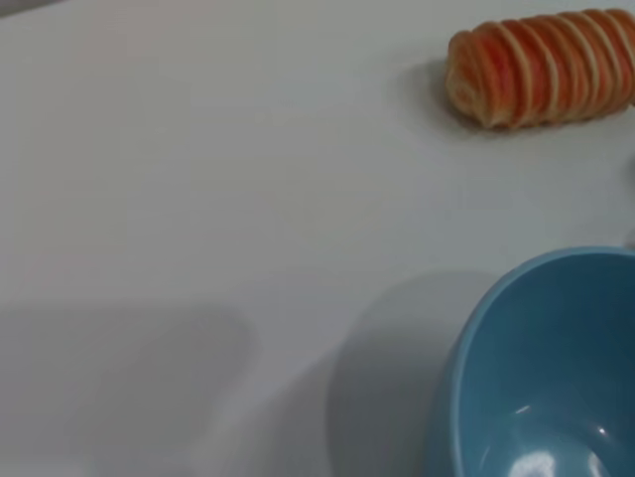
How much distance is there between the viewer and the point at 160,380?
218 mm

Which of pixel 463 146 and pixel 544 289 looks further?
pixel 463 146

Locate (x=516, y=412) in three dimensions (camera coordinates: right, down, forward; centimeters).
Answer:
(7.7, 6.4, 22.8)

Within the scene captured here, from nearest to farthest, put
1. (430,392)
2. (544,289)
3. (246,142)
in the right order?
(544,289) → (430,392) → (246,142)

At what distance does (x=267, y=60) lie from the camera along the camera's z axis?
1.032 feet

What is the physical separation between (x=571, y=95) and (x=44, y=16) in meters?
0.265

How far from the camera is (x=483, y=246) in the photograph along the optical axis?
0.935 ft

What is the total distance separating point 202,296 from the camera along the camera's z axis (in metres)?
0.238

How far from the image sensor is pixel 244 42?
0.318 metres

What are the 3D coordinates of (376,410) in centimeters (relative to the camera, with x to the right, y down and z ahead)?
(2.5, 6.5, 23.1)

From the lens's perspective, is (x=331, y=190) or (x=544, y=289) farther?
(x=331, y=190)

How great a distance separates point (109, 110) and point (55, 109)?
2.3cm

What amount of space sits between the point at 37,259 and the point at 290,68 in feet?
0.522

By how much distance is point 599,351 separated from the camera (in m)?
0.219

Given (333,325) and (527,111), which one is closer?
(333,325)

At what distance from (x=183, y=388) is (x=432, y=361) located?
3.94 inches

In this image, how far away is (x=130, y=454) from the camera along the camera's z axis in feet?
0.667

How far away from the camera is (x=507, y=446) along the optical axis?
0.224 meters

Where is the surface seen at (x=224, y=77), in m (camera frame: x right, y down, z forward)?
(-0.043, -0.082, 0.301)

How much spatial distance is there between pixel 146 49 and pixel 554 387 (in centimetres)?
23.7

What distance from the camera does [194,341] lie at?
0.228 metres

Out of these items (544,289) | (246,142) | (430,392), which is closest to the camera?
(544,289)

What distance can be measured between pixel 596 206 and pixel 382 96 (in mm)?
125
